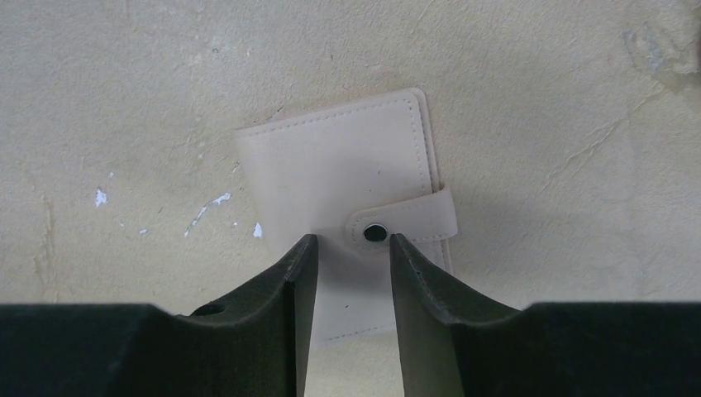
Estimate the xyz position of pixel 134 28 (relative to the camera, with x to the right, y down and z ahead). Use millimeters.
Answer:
(-86, -68, 138)

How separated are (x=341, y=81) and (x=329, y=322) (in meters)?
0.115

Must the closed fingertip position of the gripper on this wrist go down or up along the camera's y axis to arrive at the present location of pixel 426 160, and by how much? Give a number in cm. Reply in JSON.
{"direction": "up", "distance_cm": 3.4}

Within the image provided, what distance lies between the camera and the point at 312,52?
0.142 meters

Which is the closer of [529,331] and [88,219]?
[529,331]

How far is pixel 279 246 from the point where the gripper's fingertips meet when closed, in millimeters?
40

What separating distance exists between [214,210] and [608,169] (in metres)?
0.179

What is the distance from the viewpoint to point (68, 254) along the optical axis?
0.167 m

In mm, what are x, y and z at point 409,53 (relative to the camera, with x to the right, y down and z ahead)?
(21, -61, 143)

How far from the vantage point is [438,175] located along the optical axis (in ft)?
0.524

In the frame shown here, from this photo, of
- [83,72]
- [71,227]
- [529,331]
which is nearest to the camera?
[529,331]

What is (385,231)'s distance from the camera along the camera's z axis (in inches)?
6.53

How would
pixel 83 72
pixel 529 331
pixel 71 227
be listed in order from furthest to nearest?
pixel 71 227
pixel 83 72
pixel 529 331

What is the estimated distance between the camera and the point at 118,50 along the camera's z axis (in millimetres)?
140

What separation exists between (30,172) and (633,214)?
0.274m

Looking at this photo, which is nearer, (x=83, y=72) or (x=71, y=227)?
(x=83, y=72)

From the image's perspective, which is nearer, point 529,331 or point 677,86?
point 529,331

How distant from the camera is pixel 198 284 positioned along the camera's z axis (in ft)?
0.571

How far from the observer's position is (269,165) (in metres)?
0.156

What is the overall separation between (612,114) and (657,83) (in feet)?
0.068

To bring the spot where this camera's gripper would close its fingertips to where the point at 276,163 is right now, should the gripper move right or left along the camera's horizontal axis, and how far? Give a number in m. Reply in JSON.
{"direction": "left", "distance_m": 0.033}

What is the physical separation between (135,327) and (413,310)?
2.61 inches

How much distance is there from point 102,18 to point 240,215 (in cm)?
9.3

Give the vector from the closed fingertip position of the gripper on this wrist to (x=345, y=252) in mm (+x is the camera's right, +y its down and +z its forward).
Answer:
(-4, 8, 21)

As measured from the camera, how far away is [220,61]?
0.467ft

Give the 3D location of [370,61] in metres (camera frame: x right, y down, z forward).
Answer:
(0.005, -0.057, 0.144)

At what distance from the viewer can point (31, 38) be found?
13.8 centimetres
